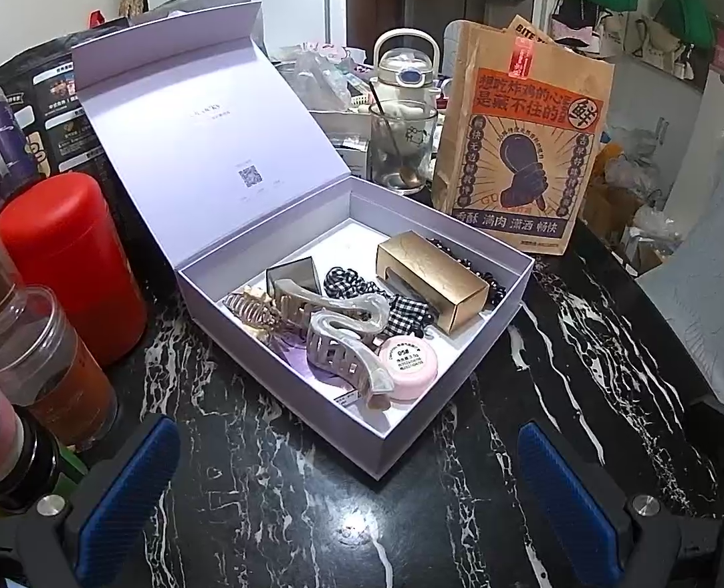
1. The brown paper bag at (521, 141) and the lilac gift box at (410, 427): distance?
approx. 286 millimetres
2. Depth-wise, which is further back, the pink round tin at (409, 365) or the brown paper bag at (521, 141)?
the brown paper bag
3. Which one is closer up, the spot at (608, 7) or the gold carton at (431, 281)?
the gold carton at (431, 281)
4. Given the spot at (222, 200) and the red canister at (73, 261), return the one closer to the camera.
the red canister at (73, 261)
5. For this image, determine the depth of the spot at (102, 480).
approx. 71 millimetres
